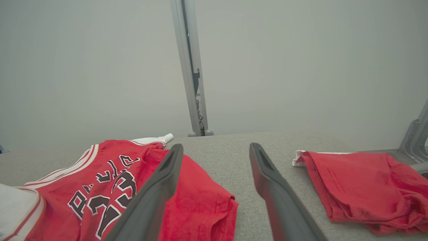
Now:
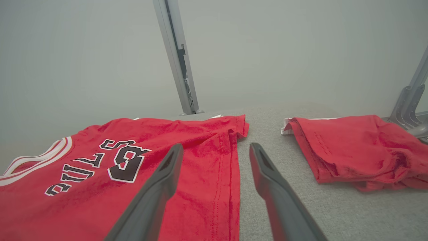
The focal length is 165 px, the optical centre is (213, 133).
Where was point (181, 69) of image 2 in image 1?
[194, 90]
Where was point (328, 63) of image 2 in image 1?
[337, 93]
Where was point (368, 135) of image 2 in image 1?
[381, 175]
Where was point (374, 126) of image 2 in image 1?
[386, 165]
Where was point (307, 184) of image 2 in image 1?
[320, 222]
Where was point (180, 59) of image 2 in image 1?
[194, 80]
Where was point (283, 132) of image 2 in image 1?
[294, 163]
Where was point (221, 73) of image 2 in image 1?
[232, 96]
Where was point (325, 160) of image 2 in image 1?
[339, 199]
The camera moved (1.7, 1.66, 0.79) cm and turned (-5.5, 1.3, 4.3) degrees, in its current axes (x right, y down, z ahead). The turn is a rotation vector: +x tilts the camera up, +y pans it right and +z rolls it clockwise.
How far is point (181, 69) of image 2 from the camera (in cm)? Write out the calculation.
Same point in image 1: (194, 90)
Lens distortion: small
Corrected for the turn = (194, 90) rotated by (5.5, -1.3, -4.3) degrees = (186, 74)
Disparity in x = 186 − 181 = 5 px, too small to triangulate
Estimated depth ≈ 63.6 cm
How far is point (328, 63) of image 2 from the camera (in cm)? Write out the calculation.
Same point in image 1: (337, 93)
Lens distortion: small
Corrected for the turn = (337, 93) rotated by (5.5, -1.3, -4.3) degrees = (331, 67)
Disparity in y = 67 − 63 = 4 px, too small to triangulate
Estimated depth ≈ 62.7 cm
